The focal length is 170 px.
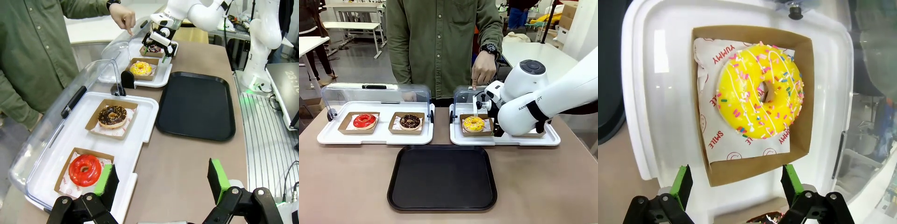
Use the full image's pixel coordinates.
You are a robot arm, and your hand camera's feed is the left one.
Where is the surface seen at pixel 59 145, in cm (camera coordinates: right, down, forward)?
(-30.6, 8.0, 49.0)

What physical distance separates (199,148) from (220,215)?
0.41m

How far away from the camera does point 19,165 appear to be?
0.832 feet

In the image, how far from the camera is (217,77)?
0.68m

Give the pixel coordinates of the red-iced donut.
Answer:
(85, 169)

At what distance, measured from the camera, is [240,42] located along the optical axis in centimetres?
187.2

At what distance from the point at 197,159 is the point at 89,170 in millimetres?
289

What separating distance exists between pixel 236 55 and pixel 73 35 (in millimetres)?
2098

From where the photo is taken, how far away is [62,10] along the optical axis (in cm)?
52.9

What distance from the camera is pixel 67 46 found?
0.57 m

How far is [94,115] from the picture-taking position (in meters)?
0.54

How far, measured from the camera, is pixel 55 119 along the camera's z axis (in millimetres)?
309

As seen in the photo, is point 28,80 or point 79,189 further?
point 28,80

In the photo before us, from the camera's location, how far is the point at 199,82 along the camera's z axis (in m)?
0.68

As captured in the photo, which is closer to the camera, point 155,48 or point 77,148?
point 77,148

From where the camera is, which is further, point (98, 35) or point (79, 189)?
point (98, 35)

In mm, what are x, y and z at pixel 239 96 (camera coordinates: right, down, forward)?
(475, -134, 832)

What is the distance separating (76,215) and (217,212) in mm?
87
